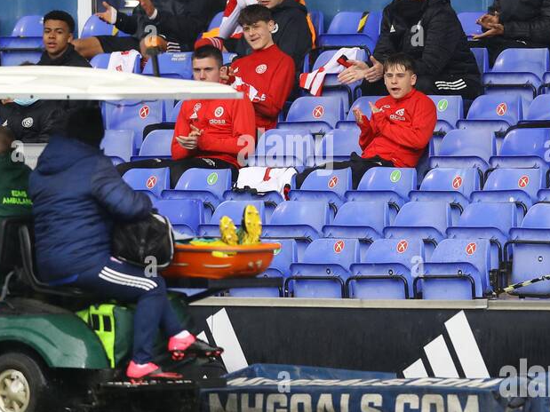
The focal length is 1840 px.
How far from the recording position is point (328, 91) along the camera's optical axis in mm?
17069

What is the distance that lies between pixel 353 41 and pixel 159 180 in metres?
2.82

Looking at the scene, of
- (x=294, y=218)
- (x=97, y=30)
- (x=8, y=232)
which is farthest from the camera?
(x=97, y=30)

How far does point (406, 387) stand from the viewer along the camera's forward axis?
11.5 metres

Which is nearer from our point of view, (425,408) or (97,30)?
(425,408)

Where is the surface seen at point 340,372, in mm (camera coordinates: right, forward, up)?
(453, 12670, -1147)

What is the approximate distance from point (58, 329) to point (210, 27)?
7744 mm

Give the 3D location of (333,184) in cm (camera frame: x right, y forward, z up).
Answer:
(49, 1529, 18)

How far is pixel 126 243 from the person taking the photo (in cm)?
1097

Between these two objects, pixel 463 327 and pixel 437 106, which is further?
pixel 437 106

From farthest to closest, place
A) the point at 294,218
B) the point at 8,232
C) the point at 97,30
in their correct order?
the point at 97,30 > the point at 294,218 > the point at 8,232

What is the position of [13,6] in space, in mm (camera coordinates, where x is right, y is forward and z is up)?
(-2780, 19580, 2123)

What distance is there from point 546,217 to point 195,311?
2898 millimetres

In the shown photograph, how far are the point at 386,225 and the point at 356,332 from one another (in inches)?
67.7

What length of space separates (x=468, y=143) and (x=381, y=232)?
1.54 m

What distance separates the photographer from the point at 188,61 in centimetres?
1767

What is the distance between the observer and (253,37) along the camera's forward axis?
16.3 meters

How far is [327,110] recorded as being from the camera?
16.6 metres

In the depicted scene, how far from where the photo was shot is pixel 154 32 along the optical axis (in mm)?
17918

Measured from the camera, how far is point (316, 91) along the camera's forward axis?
16.9m

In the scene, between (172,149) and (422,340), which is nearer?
(422,340)

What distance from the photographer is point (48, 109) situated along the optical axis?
53.2 feet

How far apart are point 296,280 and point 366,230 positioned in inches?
30.4
